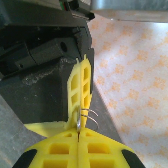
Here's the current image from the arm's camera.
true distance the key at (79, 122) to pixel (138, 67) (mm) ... 630
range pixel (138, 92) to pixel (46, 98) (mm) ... 655
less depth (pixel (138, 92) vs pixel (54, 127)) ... pixel (54, 127)
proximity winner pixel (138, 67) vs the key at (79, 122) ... key at (79, 122)
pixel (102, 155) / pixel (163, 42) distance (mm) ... 655
